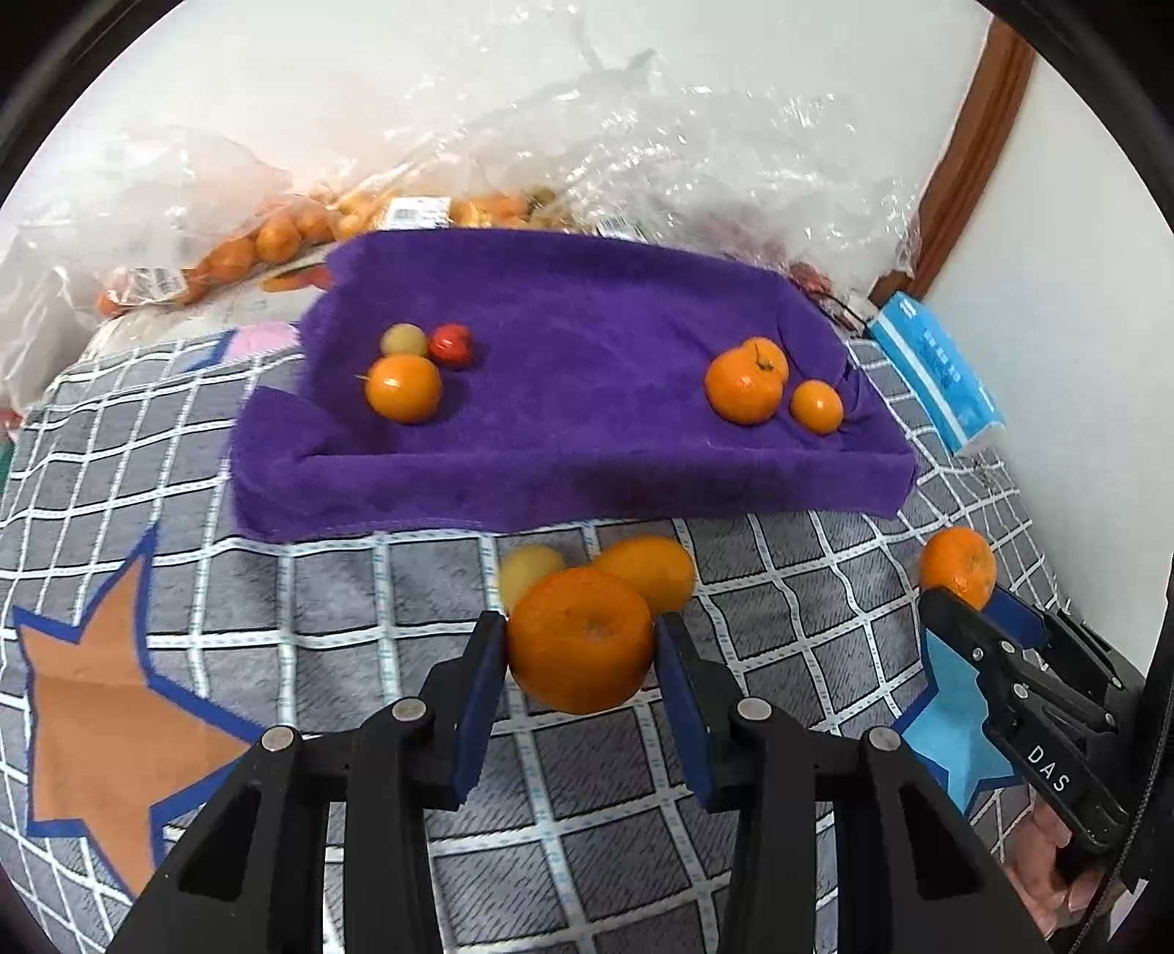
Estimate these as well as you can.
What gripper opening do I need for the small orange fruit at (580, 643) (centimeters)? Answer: 3.8 centimeters.
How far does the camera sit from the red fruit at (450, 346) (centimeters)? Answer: 20.6 centimeters.
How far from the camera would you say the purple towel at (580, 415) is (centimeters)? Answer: 22.0 centimeters.
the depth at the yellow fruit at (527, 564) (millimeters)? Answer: 153 millimeters.
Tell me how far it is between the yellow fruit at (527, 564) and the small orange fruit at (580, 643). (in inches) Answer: 2.0 inches.
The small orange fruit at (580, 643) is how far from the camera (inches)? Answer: 4.2 inches.
